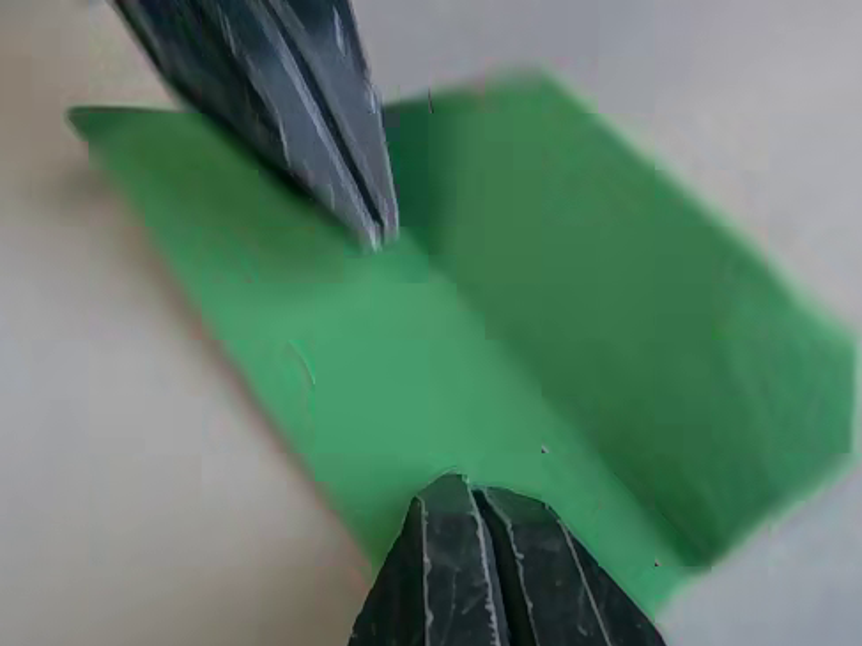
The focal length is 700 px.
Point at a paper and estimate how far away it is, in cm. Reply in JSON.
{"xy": [563, 337], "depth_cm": 11.0}
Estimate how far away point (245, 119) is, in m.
0.108
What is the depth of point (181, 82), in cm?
11.2
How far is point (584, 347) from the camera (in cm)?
10.8
